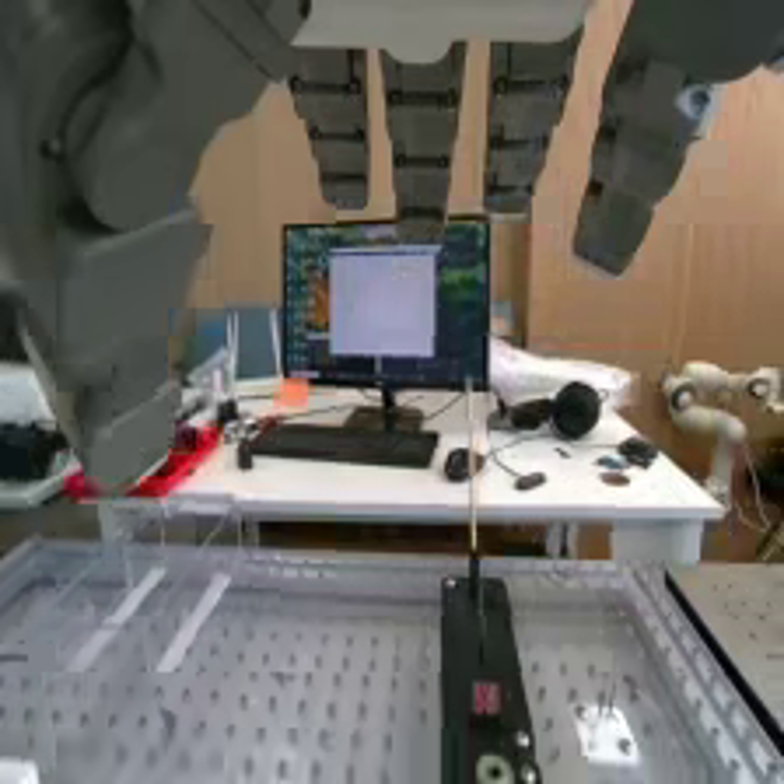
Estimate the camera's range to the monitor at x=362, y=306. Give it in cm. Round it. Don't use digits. one hundred twenty-five centimetres
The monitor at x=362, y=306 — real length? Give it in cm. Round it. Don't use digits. fifty-four centimetres
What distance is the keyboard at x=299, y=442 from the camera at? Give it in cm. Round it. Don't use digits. one hundred twelve centimetres
